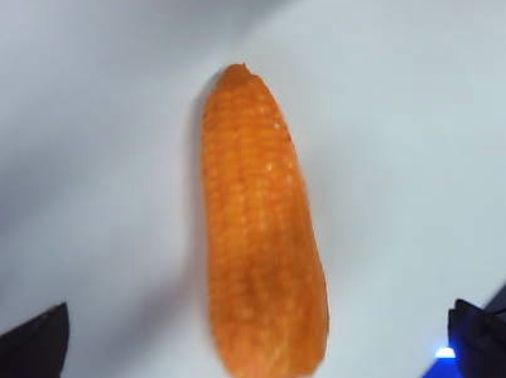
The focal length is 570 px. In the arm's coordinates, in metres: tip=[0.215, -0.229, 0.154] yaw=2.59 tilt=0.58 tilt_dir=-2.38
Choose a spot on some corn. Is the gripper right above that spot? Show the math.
Corn: at (269, 318)
Going straight down, the gripper lands at: (222, 321)
Error right in the image: about 0.016 m
Error up in the image: about 0.002 m
Image right, in the arm's axes = (cos(yaw), sin(yaw)) = (cos(2.59), sin(2.59)) = (-0.852, 0.524)
Image up, in the arm's axes = (-sin(yaw), cos(yaw)) = (-0.524, -0.852)
Move = error right * image right + error up * image up = 0.016 * (-0.852, 0.524) + 0.002 * (-0.524, -0.852) = (-0.015, 0.007) m
New position = tip + move = (0.215, -0.229) + (-0.015, 0.007) = (0.200, -0.222) m
Length of the move = sqrt((-0.015)^2 + 0.007^2) = 0.017 m
Lined up (within 0.02 m)? 0.017 < 0.02, so yes
